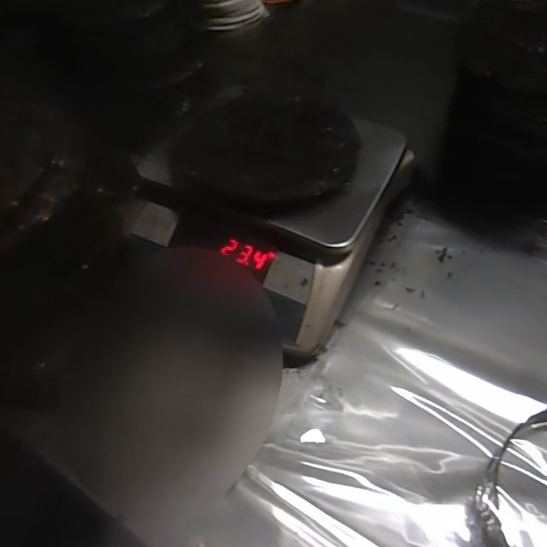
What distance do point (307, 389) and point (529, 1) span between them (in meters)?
0.48

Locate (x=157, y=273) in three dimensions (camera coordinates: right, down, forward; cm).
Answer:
(-13.7, 0.1, 60.6)

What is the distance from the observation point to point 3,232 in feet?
1.40

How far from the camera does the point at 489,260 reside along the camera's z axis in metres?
0.61

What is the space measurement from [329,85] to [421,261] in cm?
24.9

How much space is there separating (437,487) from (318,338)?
0.19 m

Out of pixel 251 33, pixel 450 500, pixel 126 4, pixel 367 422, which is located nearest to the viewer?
pixel 450 500

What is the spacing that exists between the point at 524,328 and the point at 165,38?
62.8 centimetres

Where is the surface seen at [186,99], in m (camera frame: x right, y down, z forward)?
(-0.131, -0.264, 0.778)

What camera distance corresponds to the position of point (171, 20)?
2.401ft

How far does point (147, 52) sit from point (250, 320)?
42.2cm

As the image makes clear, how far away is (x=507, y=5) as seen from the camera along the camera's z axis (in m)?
0.52

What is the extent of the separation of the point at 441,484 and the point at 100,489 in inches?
13.03

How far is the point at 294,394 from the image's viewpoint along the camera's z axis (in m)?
0.54

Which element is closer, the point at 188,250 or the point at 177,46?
the point at 188,250

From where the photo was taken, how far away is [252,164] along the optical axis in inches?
21.38

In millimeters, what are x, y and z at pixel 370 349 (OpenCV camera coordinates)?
(111, 87, 552)

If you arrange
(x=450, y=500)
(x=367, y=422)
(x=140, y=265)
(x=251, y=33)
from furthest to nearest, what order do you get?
1. (x=251, y=33)
2. (x=140, y=265)
3. (x=367, y=422)
4. (x=450, y=500)

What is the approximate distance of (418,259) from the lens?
61.4cm

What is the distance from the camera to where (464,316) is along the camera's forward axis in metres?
0.59

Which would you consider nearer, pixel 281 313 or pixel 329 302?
pixel 329 302

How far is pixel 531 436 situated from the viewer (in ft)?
1.64

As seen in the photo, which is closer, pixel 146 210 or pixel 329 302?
pixel 329 302
